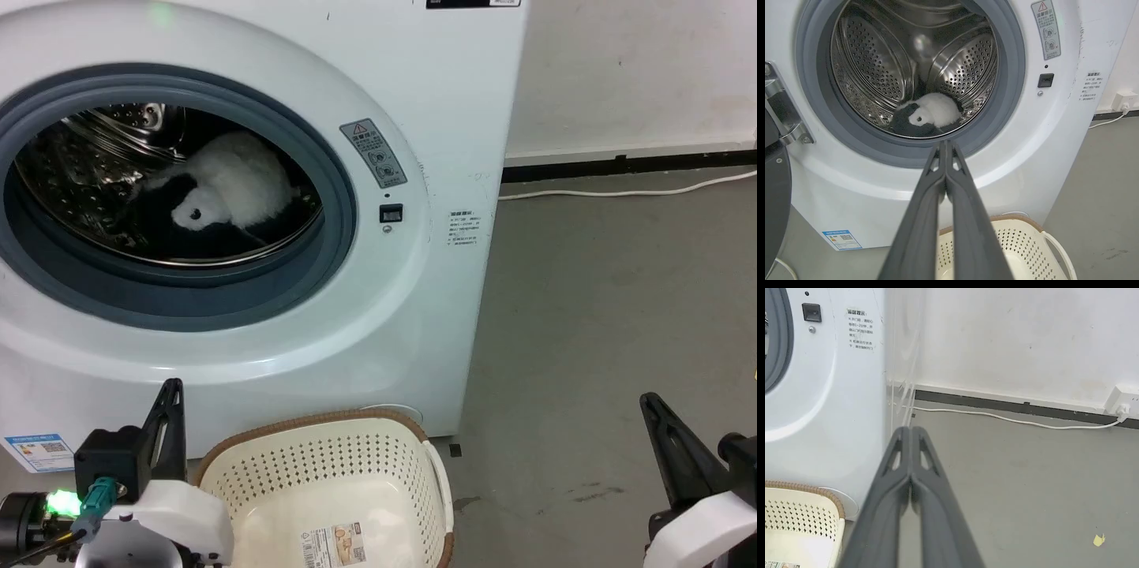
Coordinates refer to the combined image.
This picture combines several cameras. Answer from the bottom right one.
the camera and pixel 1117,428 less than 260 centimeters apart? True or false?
true
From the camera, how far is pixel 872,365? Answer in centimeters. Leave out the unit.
34.9
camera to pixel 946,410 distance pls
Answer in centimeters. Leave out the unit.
99.3
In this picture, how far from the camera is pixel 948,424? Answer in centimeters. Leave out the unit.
95.7
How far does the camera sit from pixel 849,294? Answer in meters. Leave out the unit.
0.298
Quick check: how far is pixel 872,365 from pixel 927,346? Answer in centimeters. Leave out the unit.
55.3
